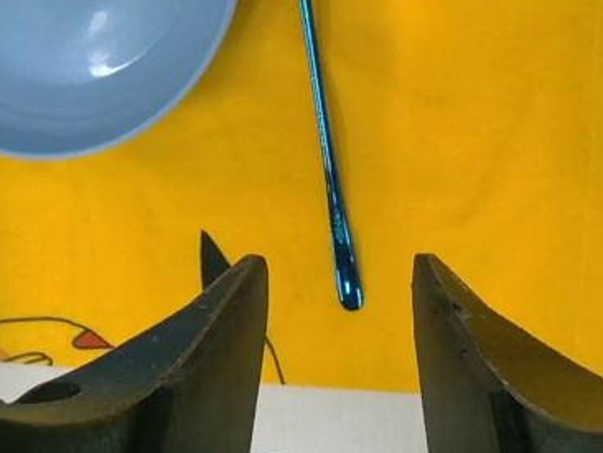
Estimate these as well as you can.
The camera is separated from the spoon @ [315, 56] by 27.2cm.
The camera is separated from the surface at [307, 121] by 28.7cm.
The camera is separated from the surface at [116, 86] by 29.5cm.
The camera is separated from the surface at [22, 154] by 29.4cm.
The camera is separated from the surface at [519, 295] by 29.0cm.
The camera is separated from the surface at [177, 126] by 30.2cm.
